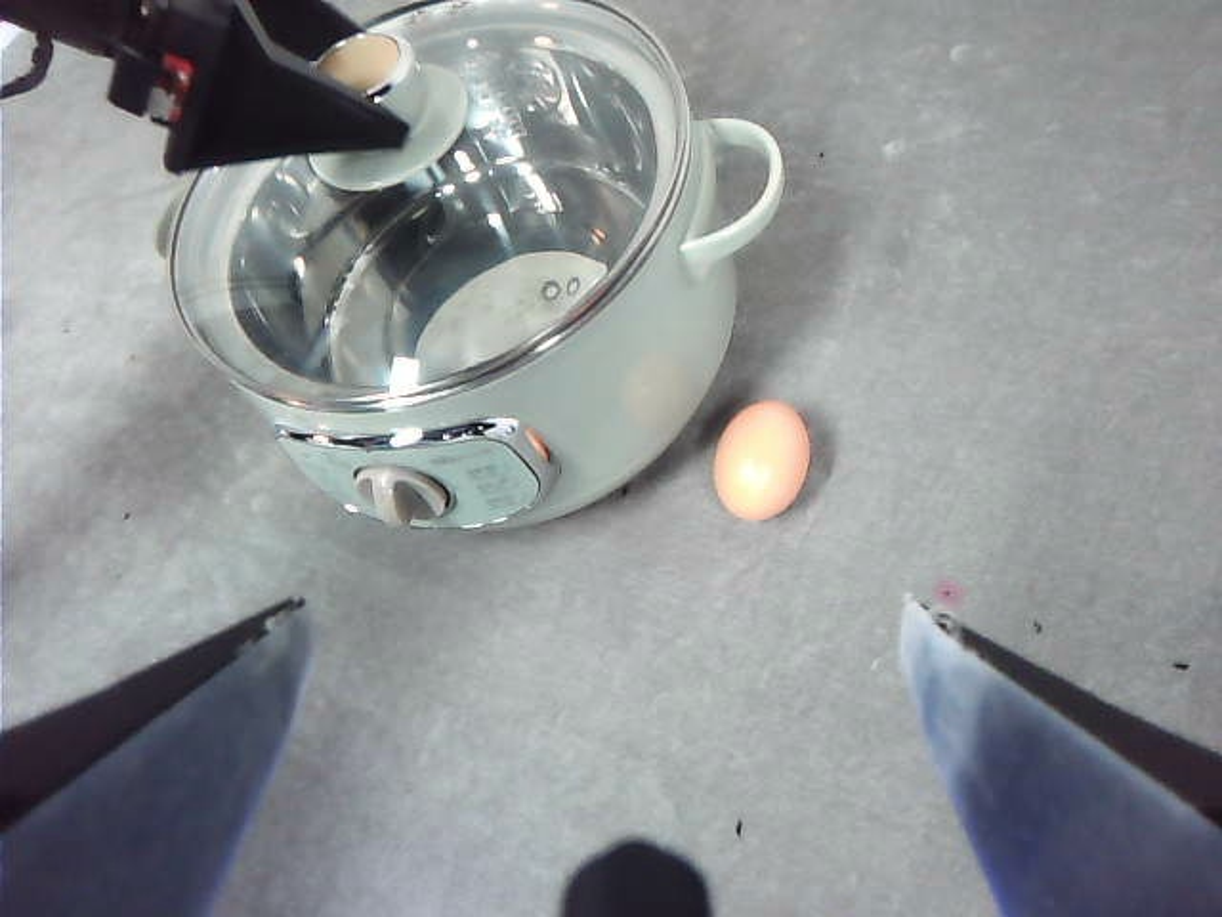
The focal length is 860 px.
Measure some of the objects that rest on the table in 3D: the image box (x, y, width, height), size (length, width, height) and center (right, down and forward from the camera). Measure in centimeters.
- brown egg: [714, 401, 97, 121], [5.1, 4.1, 3.7], [7.2, 0.6, 40.1] cm

